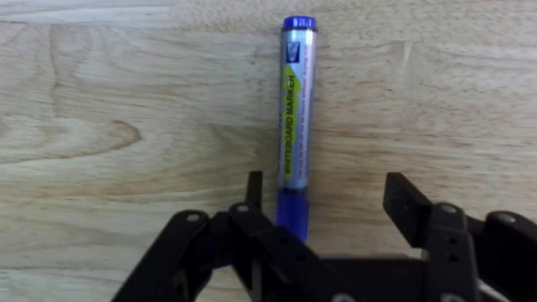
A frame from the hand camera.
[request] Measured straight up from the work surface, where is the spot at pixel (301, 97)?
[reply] Relative to the work surface, the height of the spot at pixel (301, 97) is 0.015 metres.
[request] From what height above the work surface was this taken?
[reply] The camera is 0.181 metres above the work surface.
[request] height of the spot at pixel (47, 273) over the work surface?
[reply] Relative to the work surface, the height of the spot at pixel (47, 273) is 0.000 metres.
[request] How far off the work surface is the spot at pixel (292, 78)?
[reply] Relative to the work surface, the height of the spot at pixel (292, 78) is 0.015 metres.
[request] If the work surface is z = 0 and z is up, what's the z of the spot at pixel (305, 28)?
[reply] Measured up from the work surface, the spot at pixel (305, 28) is at 0.016 metres.
